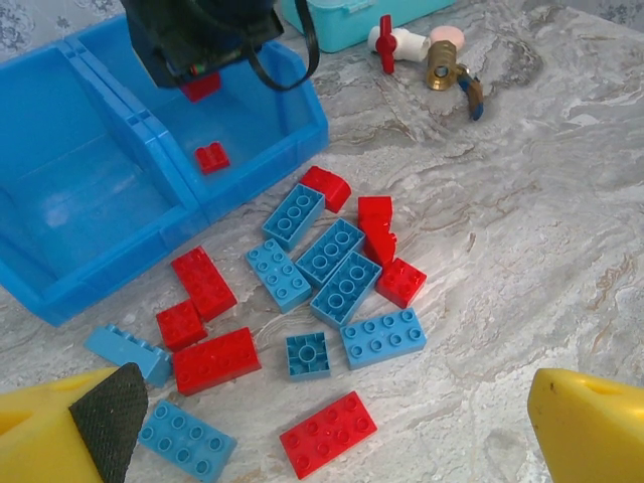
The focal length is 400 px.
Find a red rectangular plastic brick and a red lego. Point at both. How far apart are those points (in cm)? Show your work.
Red rectangular plastic brick: at (213, 297), depth ~ 34.1 cm
Red lego: at (320, 438), depth ~ 27.7 cm
Gap in the image plane ~ 13.0 cm
Depth gap = 34.1 - 27.7 = 6.4 cm
Straight-line distance = sqrt(gap in the image plane**2 + depth gap**2) = sqrt(13.0**2 + 6.4**2) = 14.5 cm
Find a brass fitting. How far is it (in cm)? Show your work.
Position in the image: (441, 57)
Edges: (442, 40), (442, 90)
Span in the image = 90 - 40 = 50 px
True span ~ 6.4 cm
Distance from the camera = focal length * true span / span in the image = 400 * 6.4 / 50 = 51.2 cm
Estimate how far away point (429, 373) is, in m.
0.316
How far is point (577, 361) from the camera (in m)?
0.316
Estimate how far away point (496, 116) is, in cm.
47.6
